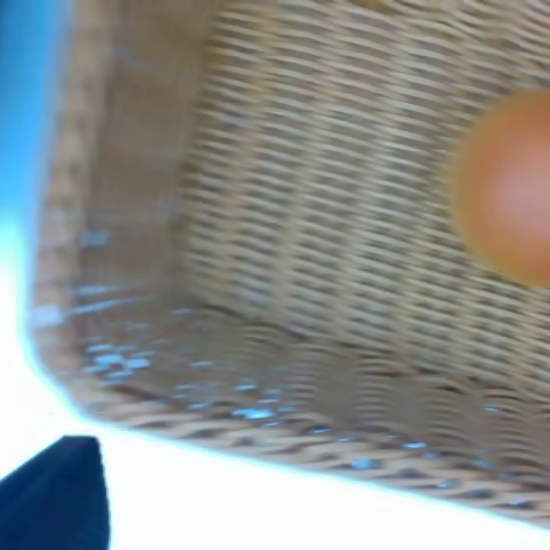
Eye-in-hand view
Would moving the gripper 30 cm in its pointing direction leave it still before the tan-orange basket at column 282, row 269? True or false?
false
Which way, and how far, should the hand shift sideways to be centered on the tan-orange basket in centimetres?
3.0 cm to the left
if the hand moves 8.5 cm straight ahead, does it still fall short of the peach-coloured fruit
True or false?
true
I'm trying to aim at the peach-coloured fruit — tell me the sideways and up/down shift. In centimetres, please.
6.0 cm to the right / 1.5 cm up
